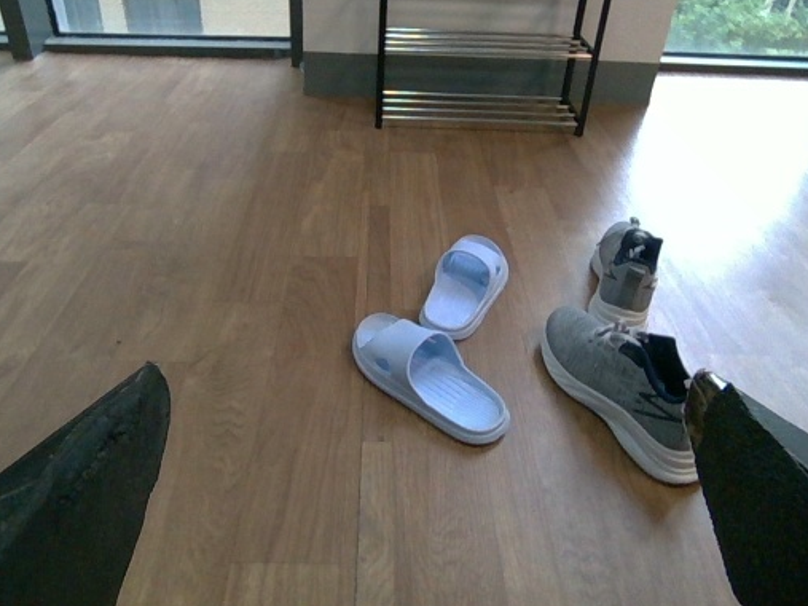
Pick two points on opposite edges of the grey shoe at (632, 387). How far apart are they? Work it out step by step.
Real size ~ 11.8 cm
Edges: (602, 418), (674, 345)
Apparent size = sqrt((674 - 602)**2 + (418 - 345)**2) = 103 px
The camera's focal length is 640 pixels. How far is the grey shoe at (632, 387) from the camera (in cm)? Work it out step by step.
Depth = focal length * real size / apparent size = 640 * 11.8 / 103 = 73.3 cm
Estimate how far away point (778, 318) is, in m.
0.915
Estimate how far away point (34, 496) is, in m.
0.070
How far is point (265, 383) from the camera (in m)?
0.794
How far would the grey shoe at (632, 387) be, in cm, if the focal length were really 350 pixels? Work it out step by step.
Depth = focal length * real size / apparent size = 350 * 11.8 / 103 = 40.1 cm
